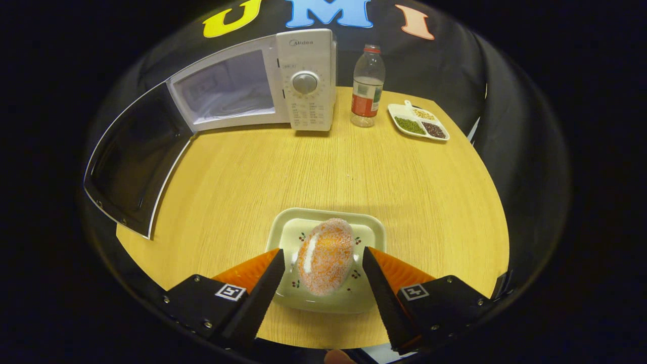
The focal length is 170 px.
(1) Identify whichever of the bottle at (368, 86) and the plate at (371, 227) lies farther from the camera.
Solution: the bottle
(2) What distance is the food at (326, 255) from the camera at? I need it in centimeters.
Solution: 14.1 centimeters
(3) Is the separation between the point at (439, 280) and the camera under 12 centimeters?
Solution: yes
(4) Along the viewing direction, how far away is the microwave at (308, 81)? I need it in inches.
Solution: 7.9 inches
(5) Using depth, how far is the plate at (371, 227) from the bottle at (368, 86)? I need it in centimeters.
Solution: 27.7 centimeters
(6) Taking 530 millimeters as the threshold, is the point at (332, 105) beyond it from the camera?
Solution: no
